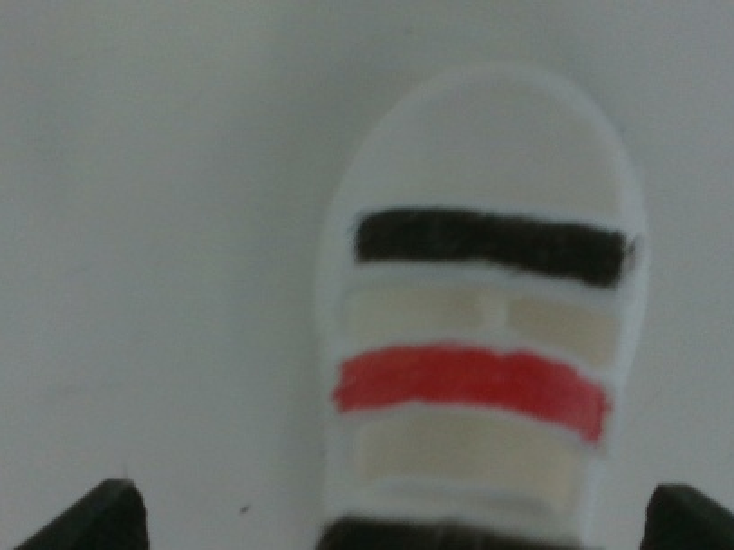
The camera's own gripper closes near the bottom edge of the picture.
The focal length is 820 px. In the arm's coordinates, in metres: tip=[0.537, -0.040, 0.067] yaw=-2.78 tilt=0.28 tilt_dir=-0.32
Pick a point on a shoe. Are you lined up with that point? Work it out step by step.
Shoe: at (478, 379)
Where the gripper would land: (390, 542)
Offset right in the image ≈ 0.012 m
Offset up in the image ≈ 0.022 m
Image right, in the arm's axes = (cos(yaw), sin(yaw)) = (cos(-2.78), sin(-2.78)) = (-0.935, -0.354)
Image up, in the arm's axes = (-sin(yaw), cos(yaw)) = (0.354, -0.935)
Move = offset right · image right + offset up · image up = 0.012 · (-0.935, -0.354) + 0.022 · (0.354, -0.935) = (-0.003, -0.025) m
New position = tip + move = (0.537, -0.040) + (-0.003, -0.025) = (0.534, -0.065) m
Distance to move = √((-0.003)² + (-0.025)²) = 0.025 m
Lined up (within 0.02 m)? 0.025 ≥ 0.02, so no
